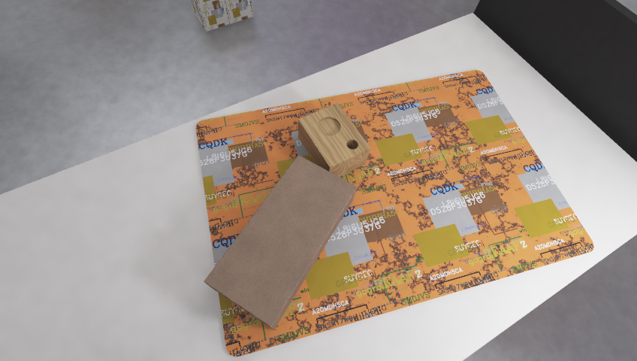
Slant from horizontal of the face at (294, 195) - 0°
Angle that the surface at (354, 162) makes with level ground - 90°
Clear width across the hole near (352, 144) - 0.7 inches
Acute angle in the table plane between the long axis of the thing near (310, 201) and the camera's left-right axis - 59°
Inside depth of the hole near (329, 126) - 0.2 inches
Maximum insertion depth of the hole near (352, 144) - 0.7 inches
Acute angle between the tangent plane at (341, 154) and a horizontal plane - 0°
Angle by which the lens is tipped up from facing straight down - 27°
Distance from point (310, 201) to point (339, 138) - 4.8 inches
